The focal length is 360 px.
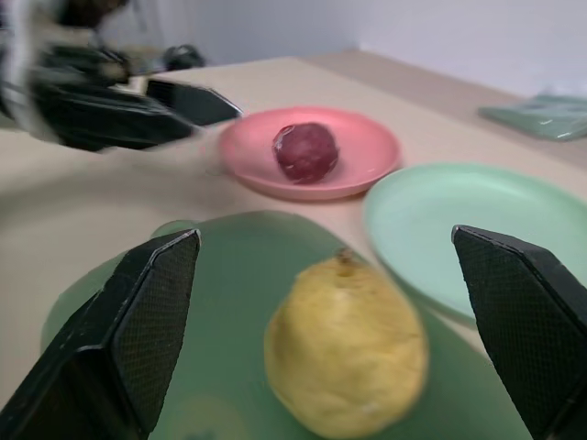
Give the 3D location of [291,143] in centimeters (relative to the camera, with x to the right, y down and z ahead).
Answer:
(0.2, -7.2, 34.6)

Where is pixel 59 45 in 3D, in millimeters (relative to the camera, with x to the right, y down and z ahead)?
(-128, -97, 199)

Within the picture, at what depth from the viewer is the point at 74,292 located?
24.2 cm

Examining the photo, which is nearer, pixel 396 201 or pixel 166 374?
pixel 166 374

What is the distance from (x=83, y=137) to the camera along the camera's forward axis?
0.597 feet

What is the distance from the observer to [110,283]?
6.6 cm

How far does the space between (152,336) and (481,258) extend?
2.97 inches

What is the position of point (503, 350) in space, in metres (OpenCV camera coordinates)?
(0.046, 0.028, 0.078)

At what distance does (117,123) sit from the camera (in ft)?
0.57

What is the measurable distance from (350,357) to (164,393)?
0.249 feet

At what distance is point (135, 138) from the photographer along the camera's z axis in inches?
7.05

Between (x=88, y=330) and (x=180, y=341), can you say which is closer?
(x=88, y=330)

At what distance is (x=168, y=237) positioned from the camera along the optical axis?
0.09 metres

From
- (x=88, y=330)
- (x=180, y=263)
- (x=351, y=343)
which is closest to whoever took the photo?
(x=88, y=330)

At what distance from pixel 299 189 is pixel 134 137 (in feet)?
0.56

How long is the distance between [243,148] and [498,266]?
14.03 inches

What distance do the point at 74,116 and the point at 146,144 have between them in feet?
0.12

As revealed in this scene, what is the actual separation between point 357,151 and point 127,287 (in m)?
0.37

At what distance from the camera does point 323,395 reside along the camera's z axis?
137 mm

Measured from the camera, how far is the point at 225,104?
25.1 centimetres

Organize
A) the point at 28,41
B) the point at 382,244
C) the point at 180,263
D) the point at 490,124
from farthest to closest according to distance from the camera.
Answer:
the point at 490,124, the point at 382,244, the point at 28,41, the point at 180,263

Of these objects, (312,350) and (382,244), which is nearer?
(312,350)

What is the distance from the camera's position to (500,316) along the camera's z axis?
7.9 centimetres
